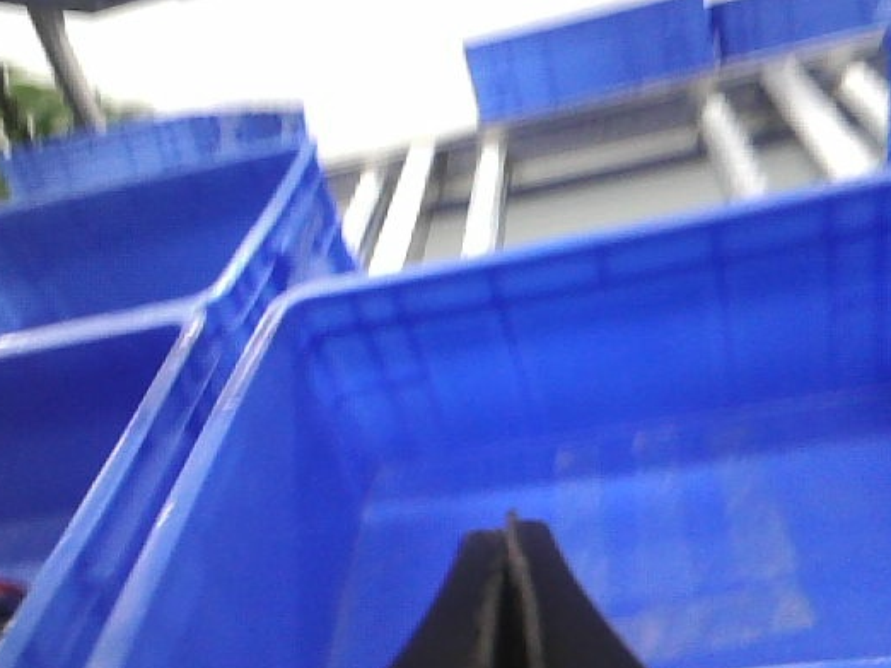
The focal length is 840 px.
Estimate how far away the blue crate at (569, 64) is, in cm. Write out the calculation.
True size ~ 42.0 cm
Opposite edges: (473, 86), (709, 32)
Size in the image = sqrt((709 - 473)**2 + (86 - 32)**2) = 242 px
Depth = focal length * true size / size in the image = 840 * 42.0 / 242 = 145.8 cm
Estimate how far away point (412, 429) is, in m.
0.608
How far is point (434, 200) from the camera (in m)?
1.125
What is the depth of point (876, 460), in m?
0.524
